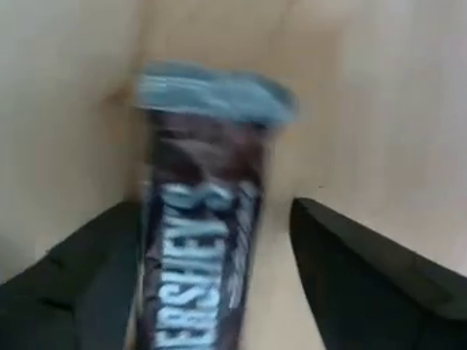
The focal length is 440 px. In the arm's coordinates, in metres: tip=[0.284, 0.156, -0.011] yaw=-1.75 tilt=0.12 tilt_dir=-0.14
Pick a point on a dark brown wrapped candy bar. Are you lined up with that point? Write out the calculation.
Dark brown wrapped candy bar: pixel (202, 247)
Where the gripper would land: (228, 223)
Error right in the image ≈ -0.007 m
Error up in the image ≈ 0.005 m, ignoring height (the point only appears below the landing spot because of the viewpoint)
Image right, in the arm's axes = (cos(yaw), sin(yaw)) = (cos(-1.75), sin(-1.75)) = (-0.178, -0.984)
Image up, in the arm's axes = (-sin(yaw), cos(yaw)) = (0.984, -0.178)
Move = error right × image right + error up × image up = -0.007 × (-0.178, -0.984) + 0.005 × (0.984, -0.178) = (0.006, 0.006) m
Target = tip + move = (0.284, 0.156) + (0.006, 0.006) = (0.290, 0.162) m
Length of the move = √(0.006² + 0.006²) = 0.008 m
Lined up (within 0.02 m)? 0.008 < 0.02, so yes
